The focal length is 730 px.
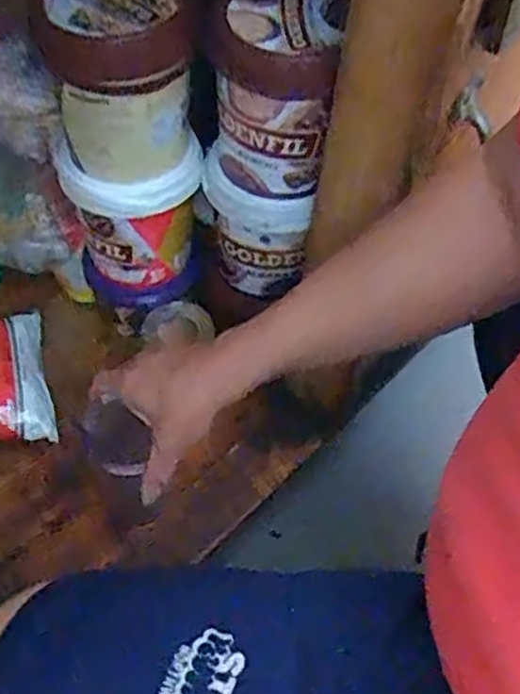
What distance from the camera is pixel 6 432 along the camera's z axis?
2.454 feet

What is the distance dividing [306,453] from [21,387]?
0.315 m

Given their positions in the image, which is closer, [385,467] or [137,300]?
[137,300]

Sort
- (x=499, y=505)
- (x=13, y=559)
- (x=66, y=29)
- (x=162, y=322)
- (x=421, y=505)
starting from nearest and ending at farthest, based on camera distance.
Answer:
1. (x=499, y=505)
2. (x=66, y=29)
3. (x=13, y=559)
4. (x=162, y=322)
5. (x=421, y=505)

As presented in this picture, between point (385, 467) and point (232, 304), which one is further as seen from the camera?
point (385, 467)

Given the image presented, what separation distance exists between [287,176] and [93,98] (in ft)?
0.547

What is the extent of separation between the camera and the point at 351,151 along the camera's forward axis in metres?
0.582

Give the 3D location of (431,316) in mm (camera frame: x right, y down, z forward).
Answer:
(114, -19, 506)

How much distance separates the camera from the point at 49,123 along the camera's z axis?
83.4 cm

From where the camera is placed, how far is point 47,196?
816mm

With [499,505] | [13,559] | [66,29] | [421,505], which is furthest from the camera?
[421,505]

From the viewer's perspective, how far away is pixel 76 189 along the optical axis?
0.661m

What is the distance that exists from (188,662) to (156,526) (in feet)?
1.289

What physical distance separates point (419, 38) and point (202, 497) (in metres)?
0.456

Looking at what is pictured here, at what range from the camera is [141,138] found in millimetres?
636

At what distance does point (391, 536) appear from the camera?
86.9 centimetres

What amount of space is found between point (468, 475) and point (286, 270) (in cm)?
42.5

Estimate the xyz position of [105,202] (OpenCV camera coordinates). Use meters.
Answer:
(-0.135, -0.124, 0.654)

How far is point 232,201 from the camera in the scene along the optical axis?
66.9cm

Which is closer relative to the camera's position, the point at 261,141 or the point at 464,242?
the point at 464,242

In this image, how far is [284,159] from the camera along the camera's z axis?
62.5cm

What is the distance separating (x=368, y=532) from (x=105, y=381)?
0.399 meters

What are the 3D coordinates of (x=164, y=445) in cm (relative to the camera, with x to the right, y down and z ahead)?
(-7.5, 7.7, 56.5)
